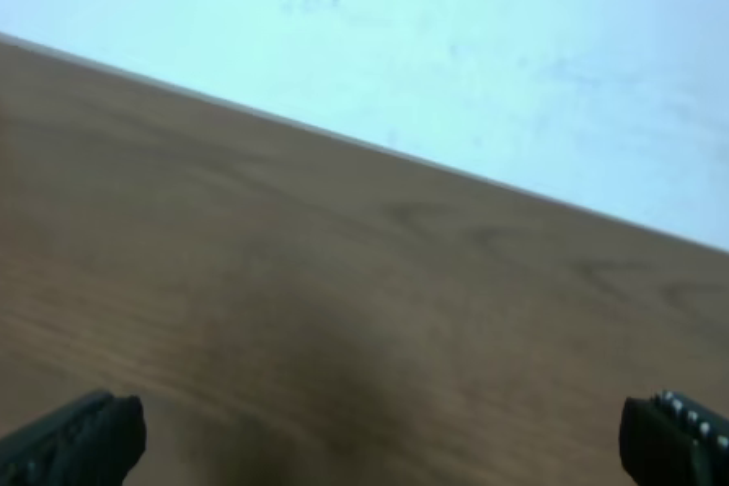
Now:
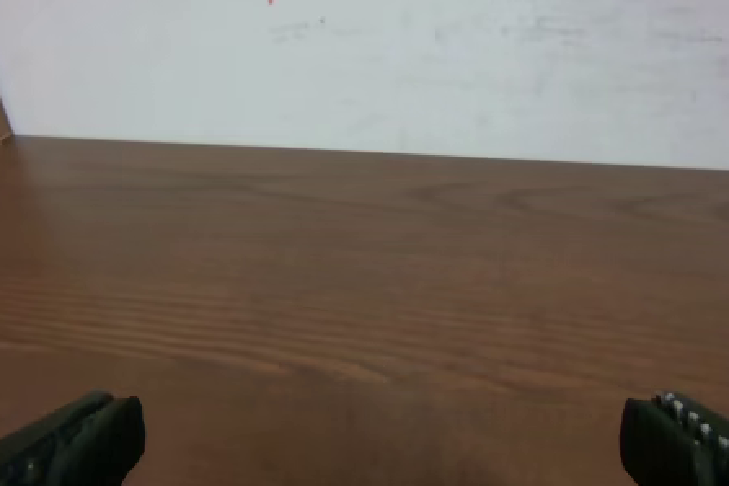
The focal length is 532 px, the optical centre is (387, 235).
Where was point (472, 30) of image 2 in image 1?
[489, 53]
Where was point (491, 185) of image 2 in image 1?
[468, 214]
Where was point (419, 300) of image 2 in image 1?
[370, 354]
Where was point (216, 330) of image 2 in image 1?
[169, 356]
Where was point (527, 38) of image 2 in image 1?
[543, 76]
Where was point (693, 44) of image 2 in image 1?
[702, 125]
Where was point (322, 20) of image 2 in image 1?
[334, 0]
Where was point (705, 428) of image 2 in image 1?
on the gripper
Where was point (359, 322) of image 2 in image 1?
[309, 370]
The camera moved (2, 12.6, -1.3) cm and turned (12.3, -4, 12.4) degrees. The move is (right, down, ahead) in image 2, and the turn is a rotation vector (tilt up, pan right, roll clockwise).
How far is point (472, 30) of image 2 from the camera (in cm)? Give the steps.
In image 1: (489, 53)
Lens distortion: small
Corrected for the turn = (489, 53) rotated by (-12.3, 4, -12.4) degrees = (493, 151)
Shift in y = 151 - 30 = 121 px
Pixels from centre = 151 - 235 = -84 px
Depth = (focal length * move down - pixels from centre * move ahead) / shift = (532 * 12.6 - (-84) * (-1.3)) / 121 = (6703.2 - 109.2) / 121 = 6594 / 121 = 54.5 cm
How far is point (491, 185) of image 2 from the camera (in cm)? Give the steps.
In image 1: (468, 214)
Lens distortion: small
Corrected for the turn = (468, 214) rotated by (-12.3, 4, -12.4) degrees = (513, 307)
Shift in y = 307 - 185 = 122 px
Pixels from centre = 307 - 235 = 72 px
Depth = (focal length * move down - pixels from centre * move ahead) / shift = (532 * 12.6 - 72 * (-1.3)) / 122 = (6703.2 - (-93.6)) / 122 = 6796.8 / 122 = 55.7 cm
